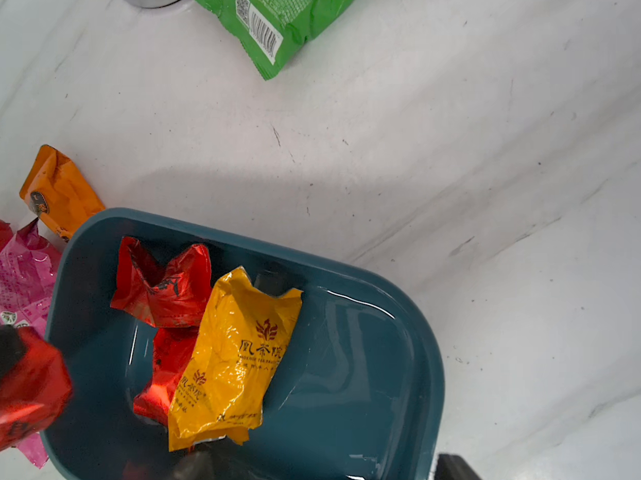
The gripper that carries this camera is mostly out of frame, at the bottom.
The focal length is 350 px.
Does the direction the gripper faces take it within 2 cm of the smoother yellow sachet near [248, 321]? no
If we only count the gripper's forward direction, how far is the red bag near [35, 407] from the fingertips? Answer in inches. I'd say 2.1 in.
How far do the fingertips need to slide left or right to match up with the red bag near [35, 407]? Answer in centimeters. It's 13.5 cm to the left.
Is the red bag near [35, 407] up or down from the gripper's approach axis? Move the gripper down.
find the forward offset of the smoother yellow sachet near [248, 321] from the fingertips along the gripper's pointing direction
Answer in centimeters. 9.9 cm in the pointing direction.
